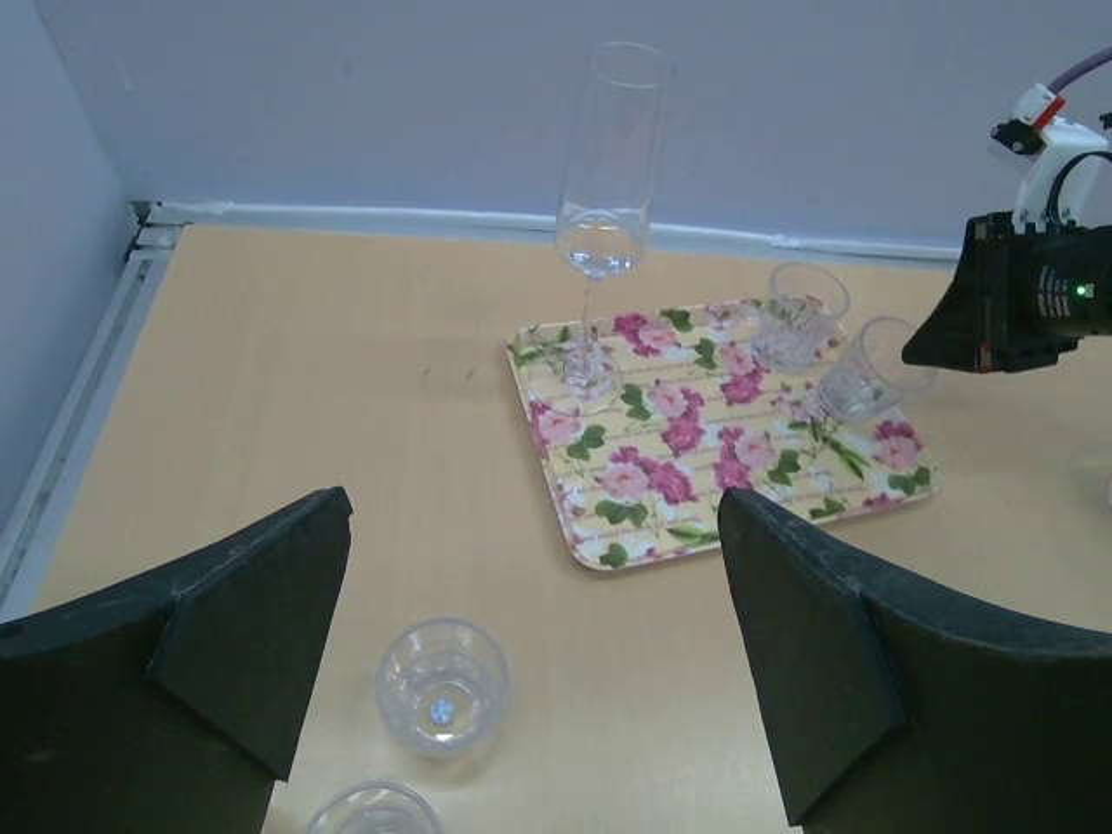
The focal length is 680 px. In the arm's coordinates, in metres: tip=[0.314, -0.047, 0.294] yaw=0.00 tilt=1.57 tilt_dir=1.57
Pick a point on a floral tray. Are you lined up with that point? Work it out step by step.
Floral tray: pixel (701, 421)
Spot straight below the gripper: (490, 778)
Gap right in the picture ~ 0.147 m
Gap up in the picture ~ 0.250 m
Picture right, in the arm's axes = (cos(yaw), sin(yaw)) = (cos(0.00), sin(0.00)) = (1.000, 0.000)
Picture up, in the arm's axes = (-sin(yaw), cos(yaw)) = (0.000, 1.000)
Move = gap right * picture right + gap up * picture up = 0.147 * (1.000, 0.000) + 0.250 * (0.000, 1.000) = (0.147, 0.250) m
Target = tip + move = (0.314, -0.047) + (0.147, 0.250) = (0.461, 0.203) m
Distance to move = sqrt(0.147**2 + 0.250**2) = 0.290 m
Lined up (within 0.02 m)? 0.290 >= 0.02, so no
